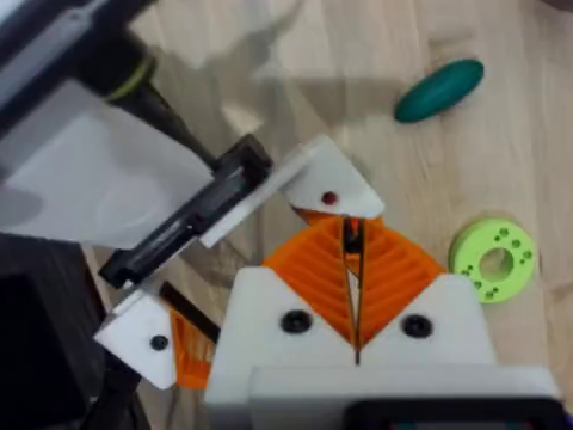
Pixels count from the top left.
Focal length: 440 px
1. How long is the dark green oblong vegetable seen at (438, 92) please?
It comes to about 9.0 cm.
2. The dark green oblong vegetable seen at (438, 92): how wide?
Close to 3.5 cm.
3. what is distance of the dark green oblong vegetable seen at (438, 92) to the camera
Roughly 38.7 cm.
